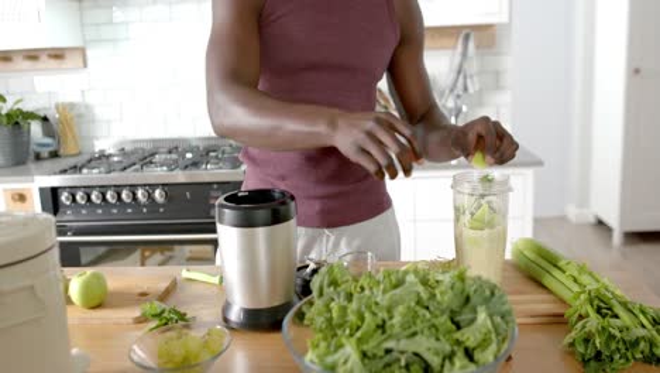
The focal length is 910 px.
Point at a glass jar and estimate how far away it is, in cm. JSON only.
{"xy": [481, 222], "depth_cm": 162.8}
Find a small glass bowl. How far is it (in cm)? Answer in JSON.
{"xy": [360, 263], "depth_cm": 166.8}
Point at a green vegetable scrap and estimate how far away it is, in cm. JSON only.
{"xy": [162, 314], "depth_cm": 163.7}
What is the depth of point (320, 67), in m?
1.92
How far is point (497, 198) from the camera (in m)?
1.63
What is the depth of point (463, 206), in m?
1.64
